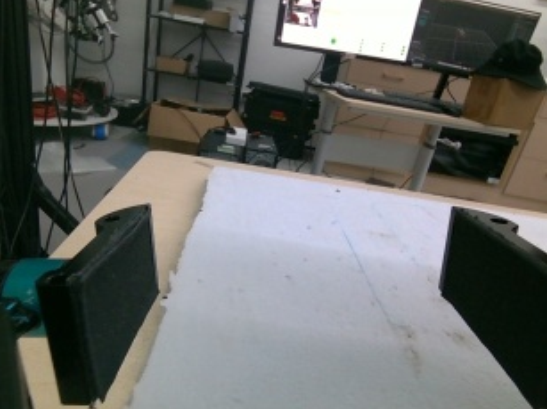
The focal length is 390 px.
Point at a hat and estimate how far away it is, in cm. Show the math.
Position in the image: (515, 63)
Edge pixels: (510, 78), (520, 40)
Apparent size = sqrt((520 - 510)^2 + (78 - 40)^2) = 39 px
Physical size ≈ 15.3 cm
Depth = focal length * physical size / apparent size = 390 * 15.3 / 39 = 153.0 cm
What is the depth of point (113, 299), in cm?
7.4
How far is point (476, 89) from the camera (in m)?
1.61
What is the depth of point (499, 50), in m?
1.55
